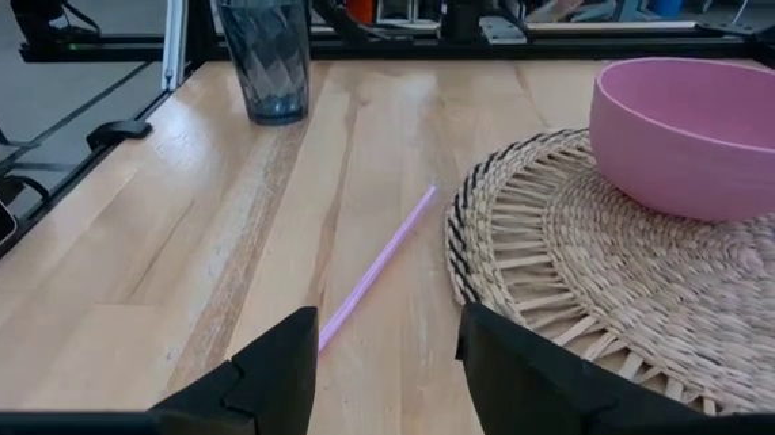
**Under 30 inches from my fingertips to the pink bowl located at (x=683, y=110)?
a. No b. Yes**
b

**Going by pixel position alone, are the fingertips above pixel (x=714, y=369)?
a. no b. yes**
b

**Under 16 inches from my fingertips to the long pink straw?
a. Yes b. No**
a

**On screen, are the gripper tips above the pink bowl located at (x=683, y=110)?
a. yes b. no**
b

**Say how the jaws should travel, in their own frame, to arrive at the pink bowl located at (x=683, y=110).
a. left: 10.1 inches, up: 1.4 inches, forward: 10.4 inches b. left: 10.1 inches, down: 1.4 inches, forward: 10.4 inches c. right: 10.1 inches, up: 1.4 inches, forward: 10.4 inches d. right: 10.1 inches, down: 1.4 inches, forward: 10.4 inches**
c

